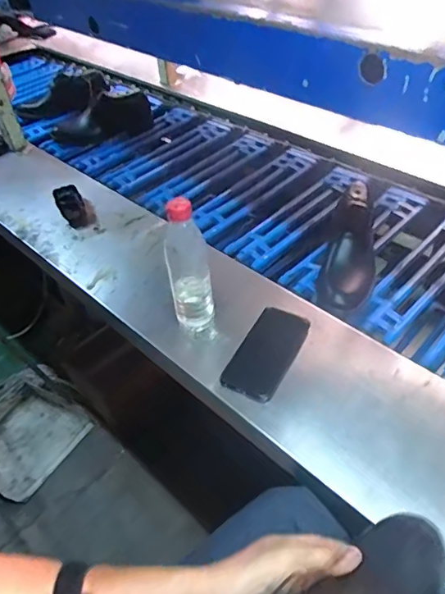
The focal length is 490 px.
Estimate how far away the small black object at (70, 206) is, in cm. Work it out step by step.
Edges: (61, 186), (84, 227)
Real span parallel to the image plane ≈ 10.2 cm
Apparent span = √((84 - 61)² + (227 - 186)²) = 47 px
Distance from the camera = focal length × real span / apparent span = 490 × 10.2 / 47 = 106.3 cm
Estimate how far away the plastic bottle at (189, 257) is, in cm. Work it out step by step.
Edges: (180, 195), (196, 336)
Real span parallel to the image plane ≈ 20.8 cm
Apparent span = √((196 - 180)² + (336 - 195)²) = 142 px
Distance from the camera = focal length × real span / apparent span = 490 × 20.8 / 142 = 71.8 cm
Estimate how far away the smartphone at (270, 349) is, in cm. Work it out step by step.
Edges: (291, 312), (242, 394)
Real span parallel to the image plane ≈ 14.2 cm
Apparent span = √((291 - 242)² + (394 - 312)²) = 96 px
Distance from the camera = focal length × real span / apparent span = 490 × 14.2 / 96 = 72.5 cm
